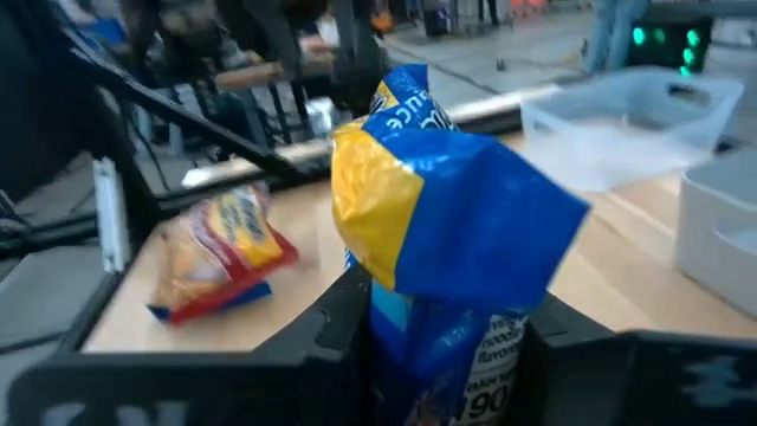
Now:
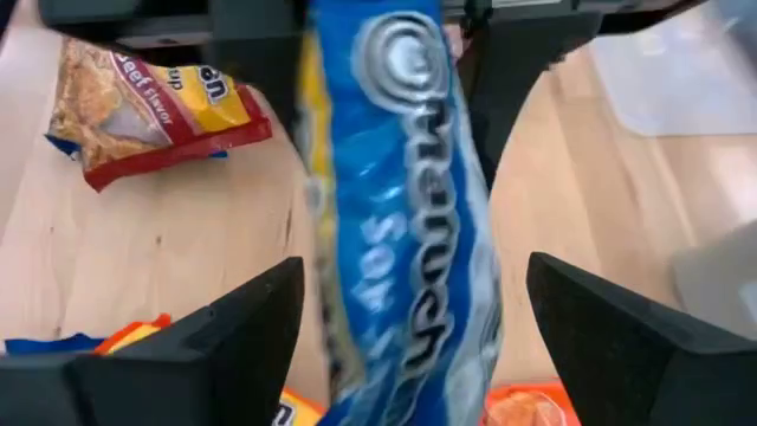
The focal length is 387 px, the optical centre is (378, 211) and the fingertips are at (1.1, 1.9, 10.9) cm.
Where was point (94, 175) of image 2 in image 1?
[178, 315]
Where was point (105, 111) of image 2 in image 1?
[188, 266]
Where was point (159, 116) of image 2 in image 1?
[222, 261]
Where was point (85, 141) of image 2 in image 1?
[174, 291]
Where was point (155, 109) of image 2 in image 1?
[219, 256]
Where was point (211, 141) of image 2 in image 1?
[258, 273]
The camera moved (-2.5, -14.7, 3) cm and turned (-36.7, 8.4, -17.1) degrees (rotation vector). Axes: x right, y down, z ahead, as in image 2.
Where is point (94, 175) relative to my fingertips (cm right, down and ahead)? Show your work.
Same point in image 1: (178, 315)
Lens distortion: small
With the camera's turn undone = (178, 315) rotated by (36.7, -8.4, 17.1) degrees = (90, -32)
Shift in y = -32 - 175 = -207 px
Pixels from centre = -32 - 211 = -243 px
Depth = (focal length · move down - pixels from centre · move ahead) / shift = (387 · (-14.7) - (-243) · 3) / (-207) = (-5688.9 - (-729)) / (-207) = -4959.9 / (-207) = 24.0 cm
Right of the camera ≈ -17.9 cm
Down from the camera ≈ -2.2 cm
Offset = (right, down, depth) - fingertips = (-17.9, -2.2, 24.0) - (1.1, 1.9, 10.9) = (-19.0, -4.1, 13.1) cm
Between the fingers? no
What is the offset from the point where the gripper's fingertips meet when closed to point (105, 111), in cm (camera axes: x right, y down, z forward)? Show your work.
Same point in image 1: (188, 266)
Lens distortion: small
With the camera's turn undone = (188, 266) rotated by (36.7, -8.4, 17.1) degrees = (98, -99)
Shift in y = -99 - 111 = -210 px
Pixels from centre = -99 - 211 = -310 px
Depth = (focal length · move down - pixels from centre · move ahead) / shift = (387 · (-14.7) - (-310) · 3) / (-210) = (-5688.9 - (-930)) / (-210) = -4758.9 / (-210) = 22.7 cm
Right of the camera ≈ -16.2 cm
Down from the camera ≈ -5.9 cm
Offset = (right, down, depth) - fingertips = (-16.2, -5.9, 22.7) - (1.1, 1.9, 10.9) = (-17.3, -7.8, 11.8) cm
Between the fingers? no
